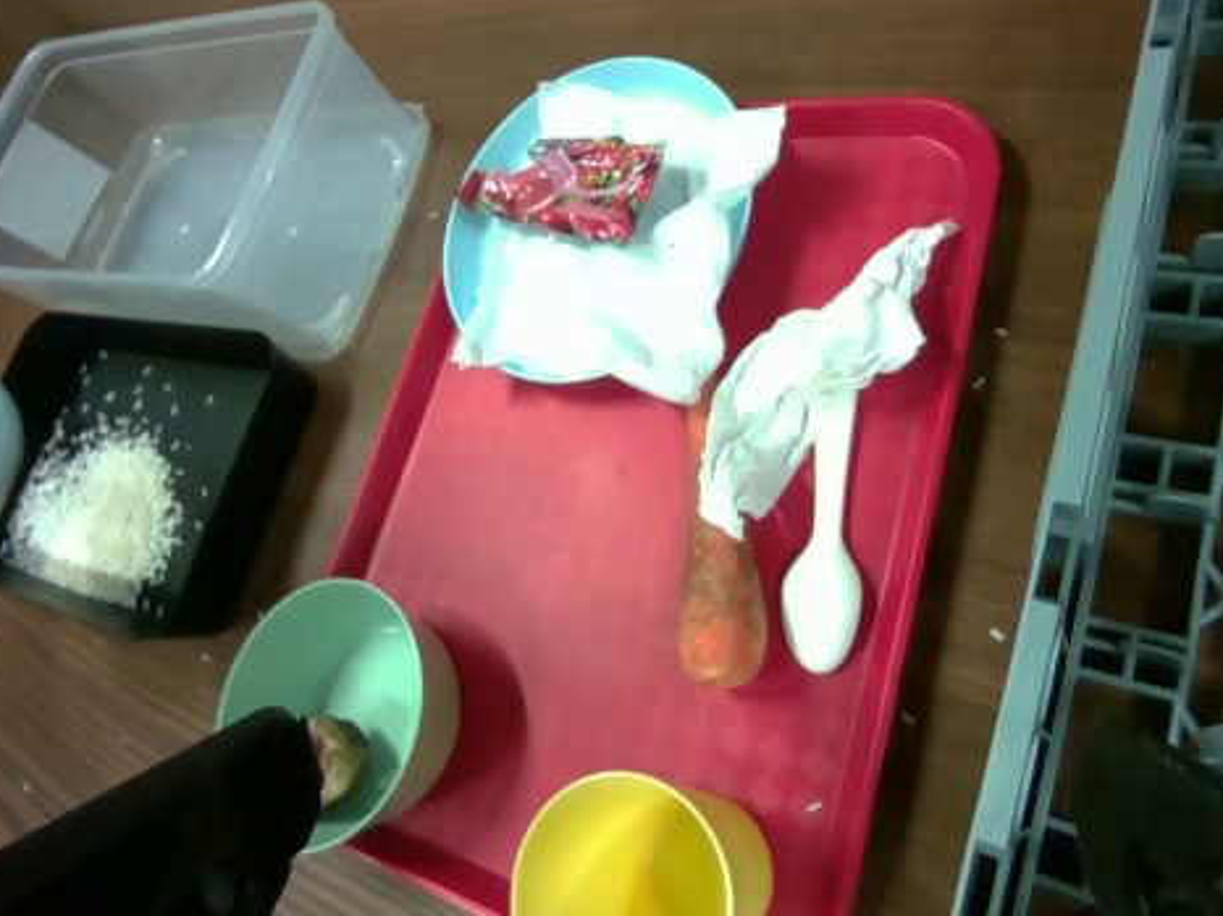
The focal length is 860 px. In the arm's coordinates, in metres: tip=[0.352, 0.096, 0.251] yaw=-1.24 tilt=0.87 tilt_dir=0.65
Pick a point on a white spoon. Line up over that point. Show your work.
White spoon: at (820, 583)
Going straight down, the gripper lands at: (927, 774)
Offset right in the image ~ -0.036 m
Offset up in the image ~ 0.075 m
Image right, in the arm's axes = (cos(yaw), sin(yaw)) = (cos(-1.24), sin(-1.24)) = (0.325, -0.946)
Image up, in the arm's axes = (-sin(yaw), cos(yaw)) = (0.946, 0.325)
Move = offset right * image right + offset up * image up = -0.036 * (0.325, -0.946) + 0.075 * (0.946, 0.325) = (0.059, 0.058) m
Goal = tip + move = (0.352, 0.096) + (0.059, 0.058) = (0.411, 0.154) m
Length of the move = sqrt(0.059**2 + 0.058**2) = 0.083 m
Lined up to begin with (within 0.02 m)? 0.083 >= 0.02, so no
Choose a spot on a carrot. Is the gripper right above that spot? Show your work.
Carrot: at (723, 628)
Going straight down, the gripper lands at: (927, 774)
Offset right in the image ~ -0.069 m
Offset up in the image ~ 0.054 m
Image right, in the arm's axes = (cos(yaw), sin(yaw)) = (cos(-1.24), sin(-1.24)) = (0.325, -0.946)
Image up, in the arm's axes = (-sin(yaw), cos(yaw)) = (0.946, 0.325)
Move = offset right * image right + offset up * image up = -0.069 * (0.325, -0.946) + 0.054 * (0.946, 0.325) = (0.029, 0.083) m
Goal = tip + move = (0.352, 0.096) + (0.029, 0.083) = (0.381, 0.179) m
Length of the move = sqrt(0.029**2 + 0.083**2) = 0.088 m
Lined up (within 0.02 m)? 0.088 >= 0.02, so no
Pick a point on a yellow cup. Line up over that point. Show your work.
Yellow cup: at (639, 846)
Going straight down, the gripper lands at: (927, 774)
Offset right in the image ~ -0.102 m
Offset up in the image ~ -0.024 m
Image right, in the arm's axes = (cos(yaw), sin(yaw)) = (cos(-1.24), sin(-1.24)) = (0.325, -0.946)
Image up, in the arm's axes = (-sin(yaw), cos(yaw)) = (0.946, 0.325)
Move = offset right * image right + offset up * image up = -0.102 * (0.325, -0.946) + (-0.024) * (0.946, 0.325) = (-0.056, 0.089) m
Goal = tip + move = (0.352, 0.096) + (-0.056, 0.089) = (0.296, 0.185) m
Length of the move = sqrt((-0.056)**2 + 0.089**2) = 0.105 m
Lined up to begin with (within 0.02 m)? 0.105 >= 0.02, so no
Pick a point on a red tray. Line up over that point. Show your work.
Red tray: at (518, 523)
Going straight down, the gripper lands at: (927, 774)
Offset right in the image ~ -0.190 m
Offset up in the image ~ 0.119 m
Image right, in the arm's axes = (cos(yaw), sin(yaw)) = (cos(-1.24), sin(-1.24)) = (0.325, -0.946)
Image up, in the arm's axes = (-sin(yaw), cos(yaw)) = (0.946, 0.325)
Move = offset right * image right + offset up * image up = -0.190 * (0.325, -0.946) + 0.119 * (0.946, 0.325) = (0.051, 0.218) m
Goal = tip + move = (0.352, 0.096) + (0.051, 0.218) = (0.403, 0.314) m
Length of the move = sqrt(0.051**2 + 0.218**2) = 0.224 m
Lined up to begin with (within 0.02 m)? 0.224 >= 0.02, so no
